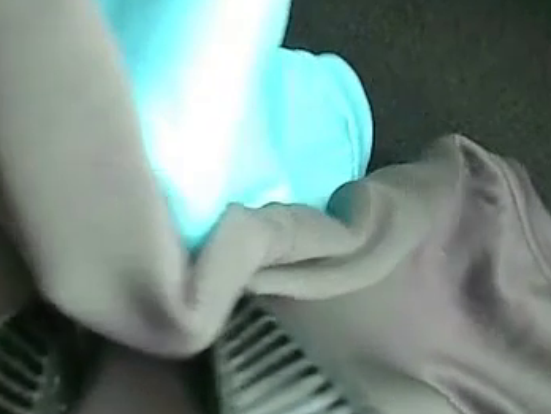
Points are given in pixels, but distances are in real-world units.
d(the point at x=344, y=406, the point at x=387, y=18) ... 0.222 meters
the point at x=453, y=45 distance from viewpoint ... 0.305 meters
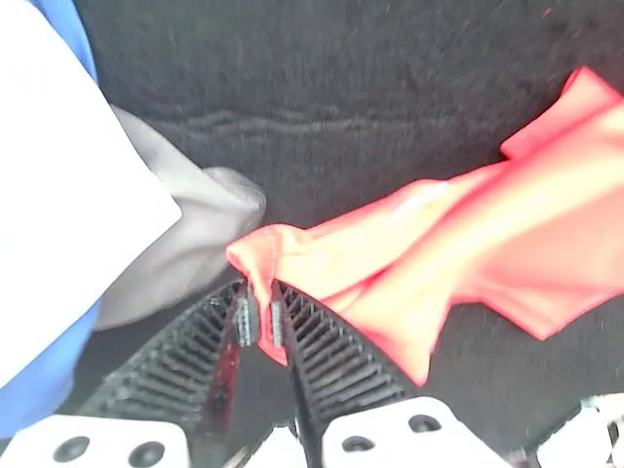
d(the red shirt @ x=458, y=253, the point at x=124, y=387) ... 0.144 meters
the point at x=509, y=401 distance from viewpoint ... 0.274 meters
